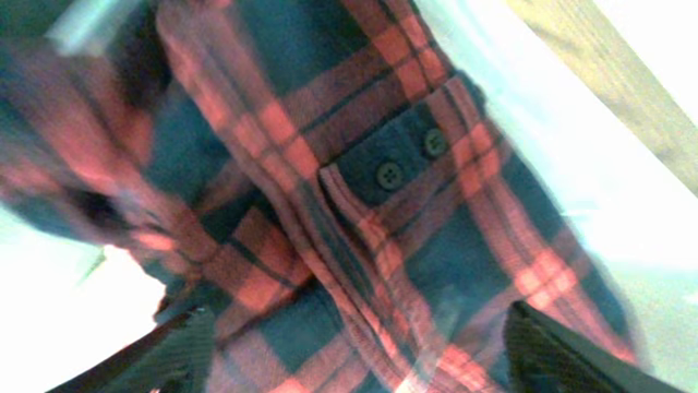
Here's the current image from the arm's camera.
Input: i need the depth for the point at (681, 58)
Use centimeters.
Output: ~39.8 centimeters
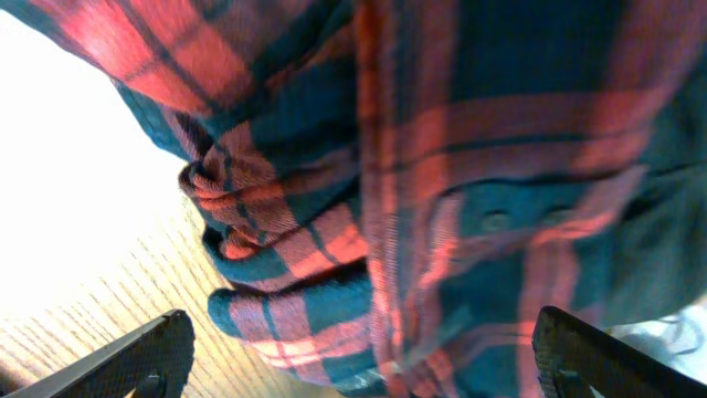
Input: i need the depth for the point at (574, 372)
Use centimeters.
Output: ~7.6 centimeters
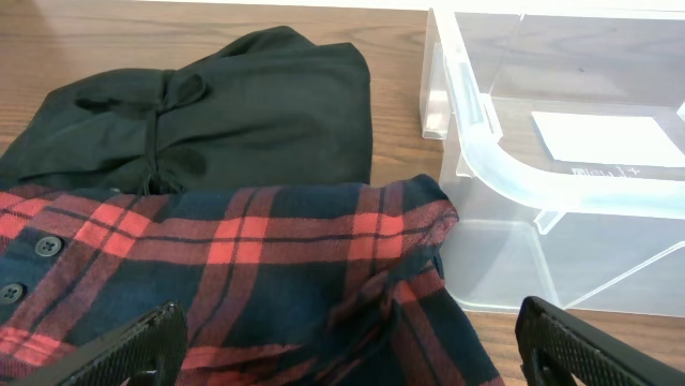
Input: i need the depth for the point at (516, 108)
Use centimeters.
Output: ~35.4 centimeters
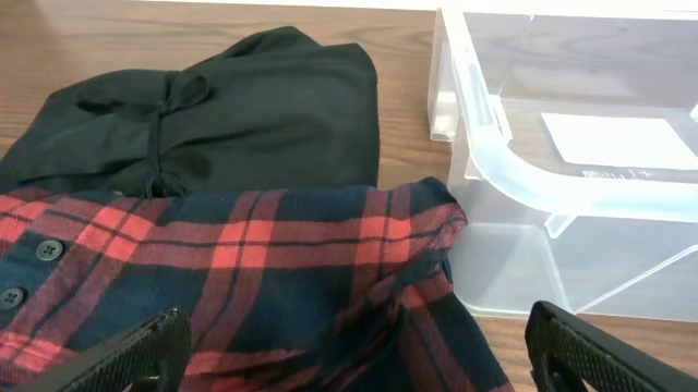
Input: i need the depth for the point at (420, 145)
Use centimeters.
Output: ~33.3 centimeters
